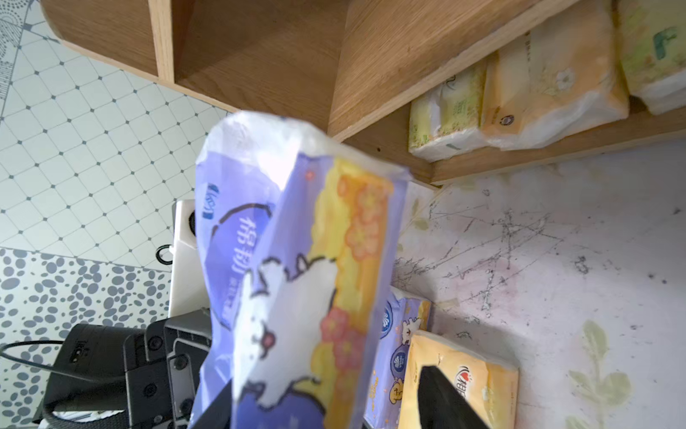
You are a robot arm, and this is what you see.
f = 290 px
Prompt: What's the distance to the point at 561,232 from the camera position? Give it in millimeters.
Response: 252 millimeters

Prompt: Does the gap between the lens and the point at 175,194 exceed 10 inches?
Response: Yes

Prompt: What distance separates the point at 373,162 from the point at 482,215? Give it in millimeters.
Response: 292 millimeters

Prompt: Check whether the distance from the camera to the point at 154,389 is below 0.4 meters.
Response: Yes

